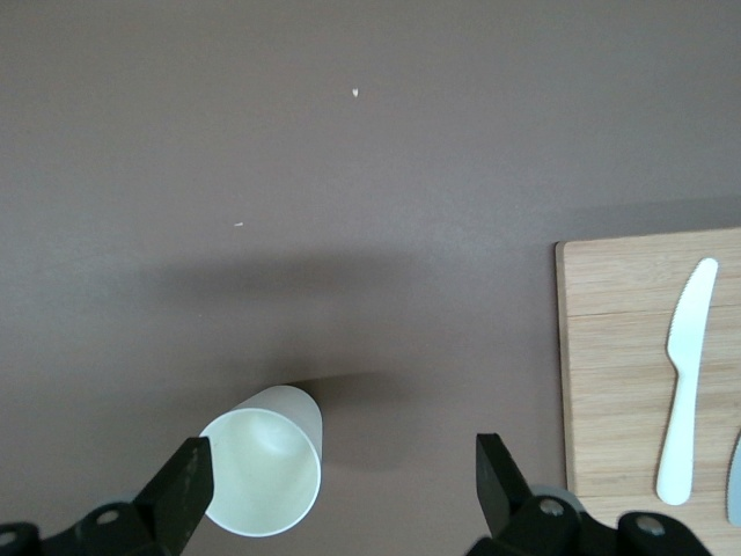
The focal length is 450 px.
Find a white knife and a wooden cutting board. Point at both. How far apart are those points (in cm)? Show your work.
White knife: at (686, 377), depth ~ 30.5 cm
Wooden cutting board: at (630, 370), depth ~ 30.8 cm
Difference in the image plane ~ 3.7 cm
Depth difference = 30.8 - 30.5 = 0.3 cm
Total distance = sqrt(difference in the image plane**2 + depth difference**2) = sqrt(3.7**2 + 0.3**2) = 3.7 cm
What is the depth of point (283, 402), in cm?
28.0
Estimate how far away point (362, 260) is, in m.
0.33
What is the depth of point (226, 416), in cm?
25.3
